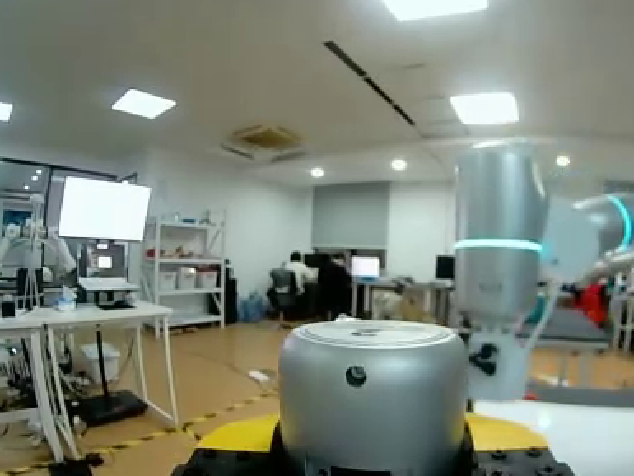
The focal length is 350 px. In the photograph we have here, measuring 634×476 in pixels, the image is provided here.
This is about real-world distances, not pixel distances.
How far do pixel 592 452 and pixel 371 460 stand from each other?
567 mm

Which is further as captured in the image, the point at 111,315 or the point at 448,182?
the point at 448,182

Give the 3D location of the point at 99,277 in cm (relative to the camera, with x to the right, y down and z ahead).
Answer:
(-139.9, 21.2, 190.3)

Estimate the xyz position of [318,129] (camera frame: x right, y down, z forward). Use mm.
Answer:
(-10, -1311, 4086)

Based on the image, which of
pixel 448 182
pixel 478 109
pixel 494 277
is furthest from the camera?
pixel 448 182

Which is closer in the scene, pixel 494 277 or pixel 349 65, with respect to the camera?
pixel 494 277

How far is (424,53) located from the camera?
2.323 meters

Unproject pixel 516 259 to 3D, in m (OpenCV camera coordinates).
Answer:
(0.200, 0.019, 0.311)

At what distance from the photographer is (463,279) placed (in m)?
0.346

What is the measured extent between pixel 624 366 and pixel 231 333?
481.4 centimetres

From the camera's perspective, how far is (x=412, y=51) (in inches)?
91.23

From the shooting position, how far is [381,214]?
17.645 feet

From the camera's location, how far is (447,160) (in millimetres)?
4463

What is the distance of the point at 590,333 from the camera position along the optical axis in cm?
129.0

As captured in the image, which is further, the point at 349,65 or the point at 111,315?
the point at 349,65

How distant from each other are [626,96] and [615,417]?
3.085m

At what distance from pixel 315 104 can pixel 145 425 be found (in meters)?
3.170

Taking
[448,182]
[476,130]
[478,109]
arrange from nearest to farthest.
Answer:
[478,109]
[476,130]
[448,182]

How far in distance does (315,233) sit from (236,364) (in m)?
3.199

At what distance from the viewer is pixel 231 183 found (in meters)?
5.361

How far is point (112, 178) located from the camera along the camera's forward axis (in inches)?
185.47

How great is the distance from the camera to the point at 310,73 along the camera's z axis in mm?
2807

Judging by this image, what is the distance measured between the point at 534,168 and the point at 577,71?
2718 mm
